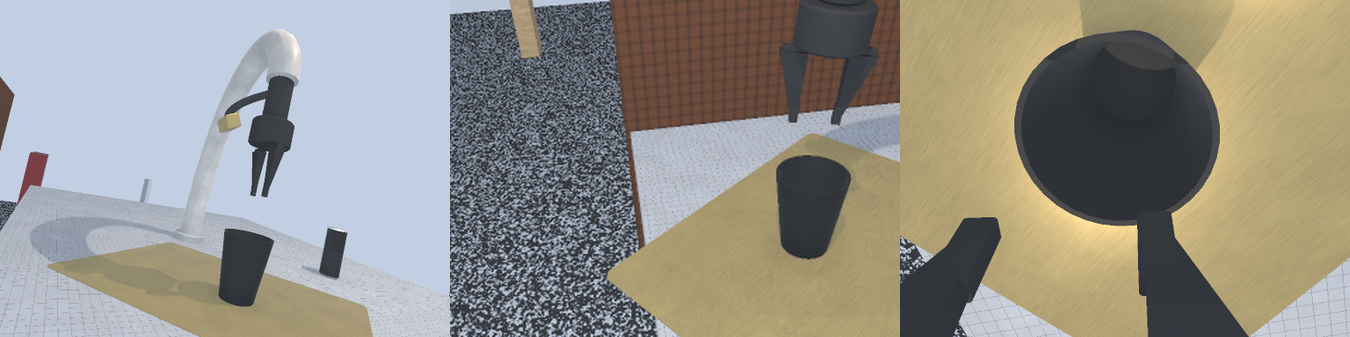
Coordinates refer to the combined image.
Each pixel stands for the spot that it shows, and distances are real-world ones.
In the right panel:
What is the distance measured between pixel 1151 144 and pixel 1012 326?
23.4cm

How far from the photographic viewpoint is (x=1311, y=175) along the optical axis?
0.30 m

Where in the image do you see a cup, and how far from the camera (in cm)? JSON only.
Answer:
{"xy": [1117, 127], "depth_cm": 27.8}

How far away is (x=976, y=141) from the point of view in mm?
312

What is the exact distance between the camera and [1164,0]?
26.0 cm

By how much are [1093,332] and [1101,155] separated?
0.678ft

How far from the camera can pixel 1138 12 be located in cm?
26.4

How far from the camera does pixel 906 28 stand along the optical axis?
0.28m

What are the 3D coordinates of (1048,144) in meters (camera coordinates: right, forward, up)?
(-0.037, 0.212, 0.012)

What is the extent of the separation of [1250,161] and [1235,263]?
0.293ft

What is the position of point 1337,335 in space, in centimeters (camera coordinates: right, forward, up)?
(18.4, 36.4, -14.5)

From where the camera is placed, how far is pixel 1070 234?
1.115 ft

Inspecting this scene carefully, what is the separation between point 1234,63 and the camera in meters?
0.27

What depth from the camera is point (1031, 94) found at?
0.18 meters
